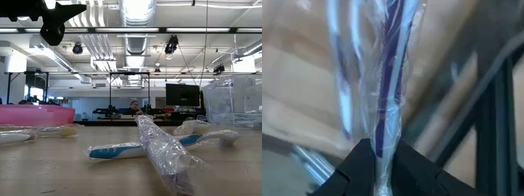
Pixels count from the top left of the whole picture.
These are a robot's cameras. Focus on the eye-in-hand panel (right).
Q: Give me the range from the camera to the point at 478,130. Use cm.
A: Somewhere near 20.6 cm.
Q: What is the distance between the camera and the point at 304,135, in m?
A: It's 0.276 m away.
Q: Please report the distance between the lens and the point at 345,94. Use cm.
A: That's 26.4 cm.
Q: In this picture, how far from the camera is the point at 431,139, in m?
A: 0.311 m.
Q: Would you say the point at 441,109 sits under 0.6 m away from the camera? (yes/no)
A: Yes.
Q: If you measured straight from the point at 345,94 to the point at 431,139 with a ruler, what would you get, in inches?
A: Estimated: 4.7 in.
